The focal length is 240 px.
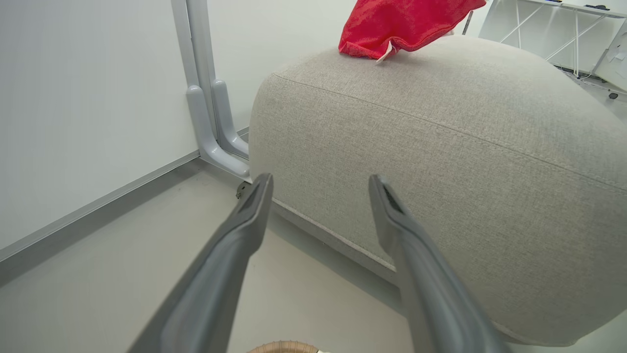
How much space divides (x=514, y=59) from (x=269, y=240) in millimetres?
594

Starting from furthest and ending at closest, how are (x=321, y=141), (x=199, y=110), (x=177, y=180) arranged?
(x=177, y=180), (x=199, y=110), (x=321, y=141)

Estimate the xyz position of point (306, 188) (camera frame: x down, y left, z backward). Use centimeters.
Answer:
(3.0, 1.1, -37.5)

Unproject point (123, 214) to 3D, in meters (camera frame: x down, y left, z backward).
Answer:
(0.100, 0.422, -0.520)

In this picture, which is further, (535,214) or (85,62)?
(85,62)

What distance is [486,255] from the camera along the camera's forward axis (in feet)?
0.862

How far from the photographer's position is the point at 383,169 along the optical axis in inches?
11.43

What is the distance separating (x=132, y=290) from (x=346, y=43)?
0.540 meters

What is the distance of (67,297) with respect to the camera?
370 mm

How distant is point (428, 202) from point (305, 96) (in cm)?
21.0

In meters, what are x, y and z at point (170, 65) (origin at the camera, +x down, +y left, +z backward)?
(-0.208, 0.290, -0.475)

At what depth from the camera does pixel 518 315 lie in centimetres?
27.4

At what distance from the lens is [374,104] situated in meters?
0.298

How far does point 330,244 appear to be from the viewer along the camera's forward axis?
1.413 ft

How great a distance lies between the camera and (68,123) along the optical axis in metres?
0.366

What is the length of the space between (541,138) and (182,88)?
60.7 centimetres

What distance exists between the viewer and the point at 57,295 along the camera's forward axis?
37.1cm

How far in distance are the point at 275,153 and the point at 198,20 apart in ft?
1.160

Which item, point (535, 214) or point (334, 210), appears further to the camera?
point (334, 210)

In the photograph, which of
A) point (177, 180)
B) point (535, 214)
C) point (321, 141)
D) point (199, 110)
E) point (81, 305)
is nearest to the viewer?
point (535, 214)

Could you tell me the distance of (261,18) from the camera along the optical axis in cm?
62.8

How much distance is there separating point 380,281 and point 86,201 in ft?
1.889

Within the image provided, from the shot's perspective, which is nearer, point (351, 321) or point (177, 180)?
point (351, 321)
